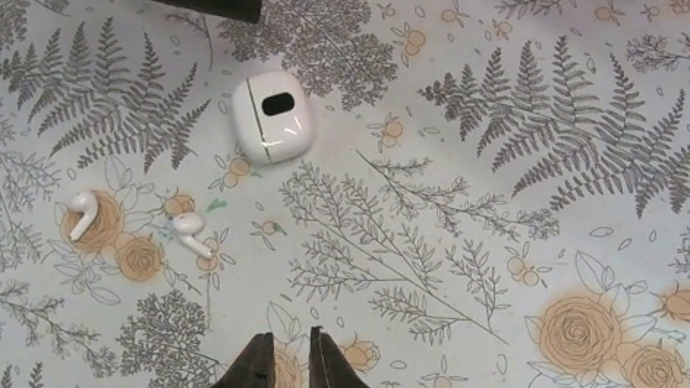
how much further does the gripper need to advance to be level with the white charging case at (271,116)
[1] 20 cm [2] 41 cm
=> [1] 20 cm
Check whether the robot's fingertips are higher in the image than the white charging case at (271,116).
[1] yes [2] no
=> [2] no
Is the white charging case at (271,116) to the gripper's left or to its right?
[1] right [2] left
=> [2] left
